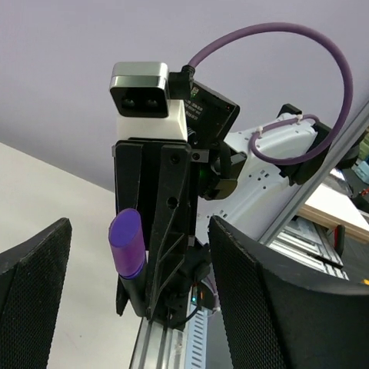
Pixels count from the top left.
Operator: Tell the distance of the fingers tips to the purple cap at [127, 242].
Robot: 16 mm, roughly.
